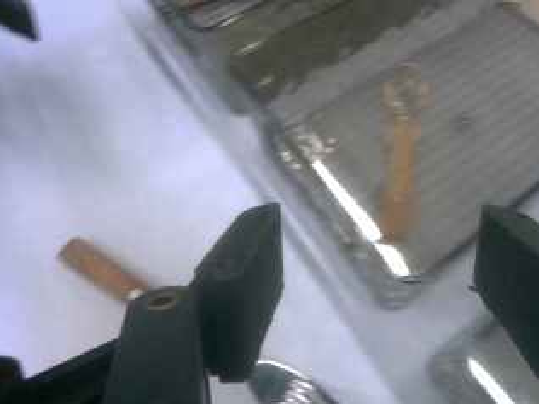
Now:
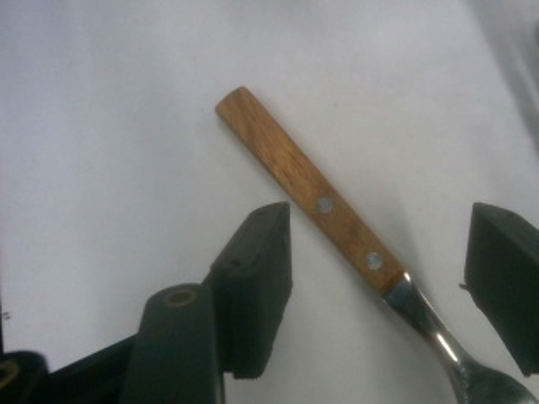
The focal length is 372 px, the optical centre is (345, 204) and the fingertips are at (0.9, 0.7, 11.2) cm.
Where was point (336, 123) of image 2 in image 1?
[145, 240]
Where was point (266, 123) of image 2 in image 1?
[93, 253]
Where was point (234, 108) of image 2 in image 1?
[70, 251]
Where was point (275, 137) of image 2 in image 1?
[99, 261]
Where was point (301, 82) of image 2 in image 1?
[118, 221]
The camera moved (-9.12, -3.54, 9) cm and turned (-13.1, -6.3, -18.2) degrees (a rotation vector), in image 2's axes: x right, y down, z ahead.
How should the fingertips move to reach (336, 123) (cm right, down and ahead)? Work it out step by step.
Same point in image 1: (145, 240)
Lens distortion: small
Corrected for the turn = (145, 240) rotated by (13.1, 6.3, 18.2) degrees = (203, 100)
Disparity in x = 203 - 336 = -133 px
Pixels from centre = 203 - 345 = -142 px
Depth = (focal length * move right - pixels from centre * move ahead) / disparity = (372 * (-9.12) - (-142) * 9) / (-133) = (-3392.64 - (-1278)) / (-133) = -2114.64 / (-133) = 15.9 cm
Right of the camera = (x - centre x) * depth / focal length = (336 - 345) * 15.9 / 372 = -0.4 cm
Down from the camera = (y - centre y) * depth / focal length = (123 - 204) * 15.9 / 372 = -3.5 cm
From the fingertips = (right, down, depth) - fingertips = (-0.4, -3.5, 15.9) - (0.9, 0.7, 11.2) = (-1.3, -4.2, 4.7) cm
If I closed now, would that point be between the fingertips? no
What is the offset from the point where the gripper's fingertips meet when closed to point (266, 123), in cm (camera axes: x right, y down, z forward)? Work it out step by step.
Same point in image 1: (93, 253)
Lens distortion: small
Corrected for the turn = (93, 253) rotated by (13.1, 6.3, 18.2) degrees = (155, 97)
Disparity in x = 155 - 266 = -111 px
Pixels from centre = 155 - 345 = -190 px
Depth = (focal length * move right - pixels from centre * move ahead) / disparity = (372 * (-9.12) - (-190) * 9) / (-111) = (-3392.64 - (-1710)) / (-111) = -1682.64 / (-111) = 15.2 cm
Right of the camera = (x - centre x) * depth / focal length = (266 - 345) * 15.2 / 372 = -3.2 cm
Down from the camera = (y - centre y) * depth / focal length = (123 - 204) * 15.2 / 372 = -3.3 cm
From the fingertips = (right, down, depth) - fingertips = (-3.2, -3.3, 15.2) - (0.9, 0.7, 11.2) = (-4.1, -4.0, 4.0) cm
If I closed now, would that point be between the fingertips? no
